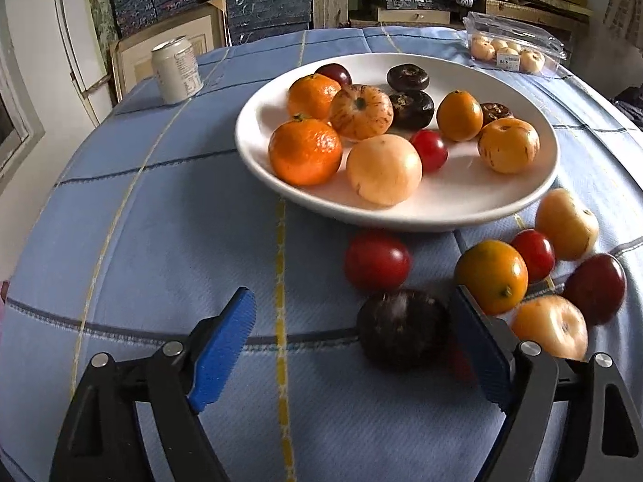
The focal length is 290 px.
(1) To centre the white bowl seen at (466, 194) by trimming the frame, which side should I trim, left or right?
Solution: left
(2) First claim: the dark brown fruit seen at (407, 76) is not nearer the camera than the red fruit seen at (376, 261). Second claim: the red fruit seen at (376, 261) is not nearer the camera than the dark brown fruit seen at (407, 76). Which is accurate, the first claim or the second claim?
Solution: the first claim
